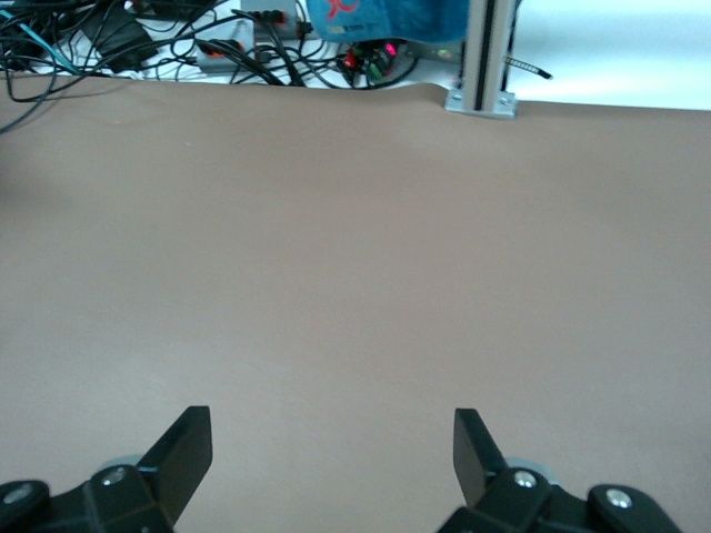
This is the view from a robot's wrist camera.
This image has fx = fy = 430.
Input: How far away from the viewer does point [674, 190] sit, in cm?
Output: The camera is 42.2 cm from point [674, 190].
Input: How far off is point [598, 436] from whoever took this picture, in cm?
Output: The camera is 31.3 cm from point [598, 436].
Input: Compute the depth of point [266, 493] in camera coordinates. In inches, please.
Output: Its depth is about 12.6 in.
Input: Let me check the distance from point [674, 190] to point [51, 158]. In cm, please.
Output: Around 75.2 cm, point to point.
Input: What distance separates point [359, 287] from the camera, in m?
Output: Close to 0.408 m.
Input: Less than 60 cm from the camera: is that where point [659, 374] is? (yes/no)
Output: yes
